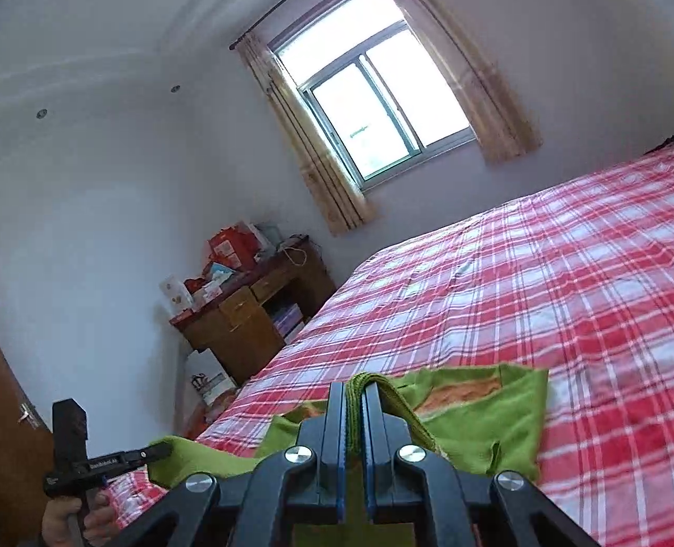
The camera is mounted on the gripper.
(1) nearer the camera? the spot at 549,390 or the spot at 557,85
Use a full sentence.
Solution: Of the spot at 549,390 and the spot at 557,85, nearest the camera position is the spot at 549,390.
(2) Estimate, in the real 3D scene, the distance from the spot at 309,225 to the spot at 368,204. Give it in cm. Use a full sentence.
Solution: distance from the spot at 309,225 to the spot at 368,204 is roughly 54 cm
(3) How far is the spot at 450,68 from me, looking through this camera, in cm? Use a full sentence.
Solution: The range from the camera to the spot at 450,68 is 158 cm.
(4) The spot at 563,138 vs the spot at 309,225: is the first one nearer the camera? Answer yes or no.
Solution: yes
